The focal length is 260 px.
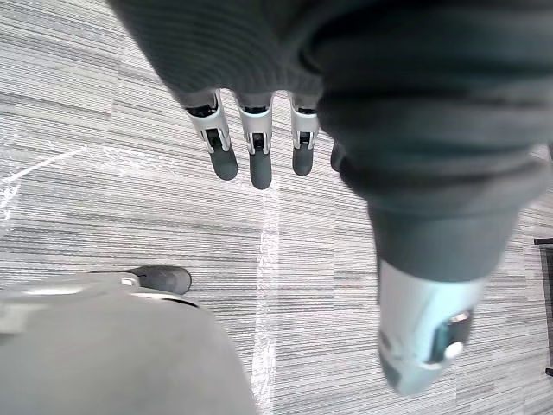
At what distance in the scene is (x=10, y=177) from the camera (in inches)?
16.27

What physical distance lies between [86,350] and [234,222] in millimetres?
394

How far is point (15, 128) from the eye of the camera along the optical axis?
42.3cm

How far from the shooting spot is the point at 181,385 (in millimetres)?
152

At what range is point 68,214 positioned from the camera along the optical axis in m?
0.43

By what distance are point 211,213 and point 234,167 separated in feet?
1.23

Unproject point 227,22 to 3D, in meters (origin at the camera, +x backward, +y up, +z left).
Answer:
(-0.055, 0.040, 0.012)

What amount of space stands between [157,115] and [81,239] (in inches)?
10.20

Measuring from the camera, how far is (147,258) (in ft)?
1.53

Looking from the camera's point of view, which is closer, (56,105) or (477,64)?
(477,64)

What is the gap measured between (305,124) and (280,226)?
0.43 metres

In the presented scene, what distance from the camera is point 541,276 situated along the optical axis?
0.98m

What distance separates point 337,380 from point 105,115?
0.72 meters

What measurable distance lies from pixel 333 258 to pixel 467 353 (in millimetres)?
535

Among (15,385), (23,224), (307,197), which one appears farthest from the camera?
(307,197)

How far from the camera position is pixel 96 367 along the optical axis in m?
0.13

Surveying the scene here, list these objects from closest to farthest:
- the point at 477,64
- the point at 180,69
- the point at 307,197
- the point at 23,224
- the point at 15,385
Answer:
the point at 477,64 → the point at 180,69 → the point at 15,385 → the point at 23,224 → the point at 307,197

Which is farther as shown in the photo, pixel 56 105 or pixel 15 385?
pixel 56 105

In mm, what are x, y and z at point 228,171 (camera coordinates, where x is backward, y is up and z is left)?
(-157, 26, 34)

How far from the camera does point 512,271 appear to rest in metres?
0.90

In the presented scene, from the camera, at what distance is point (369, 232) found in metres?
0.66

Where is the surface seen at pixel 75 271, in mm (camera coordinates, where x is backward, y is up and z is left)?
(-433, -95, 349)

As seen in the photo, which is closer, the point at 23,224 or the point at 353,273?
the point at 23,224
